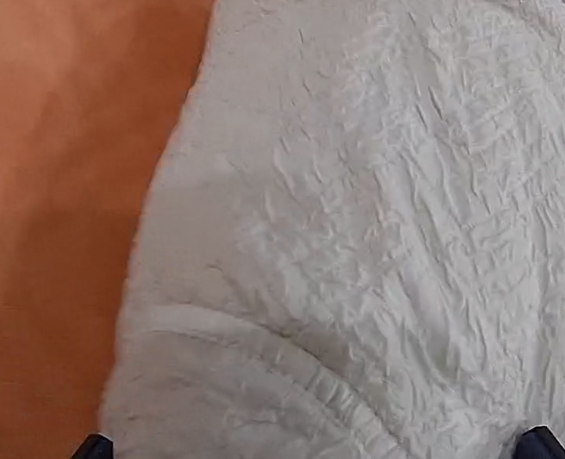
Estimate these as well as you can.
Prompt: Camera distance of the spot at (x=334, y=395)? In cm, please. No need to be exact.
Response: about 9cm

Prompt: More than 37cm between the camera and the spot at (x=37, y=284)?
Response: no

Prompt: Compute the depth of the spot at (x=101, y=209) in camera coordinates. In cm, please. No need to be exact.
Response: about 19cm

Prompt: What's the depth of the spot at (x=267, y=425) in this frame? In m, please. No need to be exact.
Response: about 0.09m

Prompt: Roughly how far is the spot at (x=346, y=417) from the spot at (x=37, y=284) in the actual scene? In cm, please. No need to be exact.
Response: about 13cm

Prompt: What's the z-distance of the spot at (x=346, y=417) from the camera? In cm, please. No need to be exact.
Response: about 9cm

